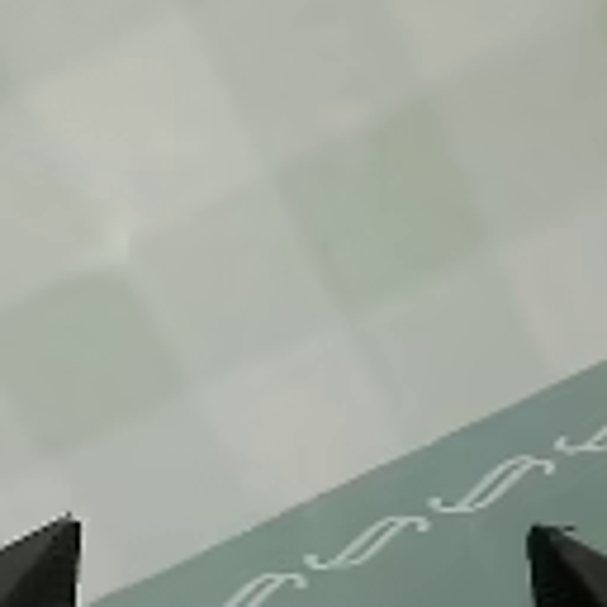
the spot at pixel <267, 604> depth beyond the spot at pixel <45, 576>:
18.4 cm
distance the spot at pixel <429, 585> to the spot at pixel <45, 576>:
20.0 cm
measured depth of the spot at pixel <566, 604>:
10.5 cm
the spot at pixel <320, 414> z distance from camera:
27.5 cm
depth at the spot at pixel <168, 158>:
25.3 cm
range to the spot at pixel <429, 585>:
29.3 cm
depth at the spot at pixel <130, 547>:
28.3 cm
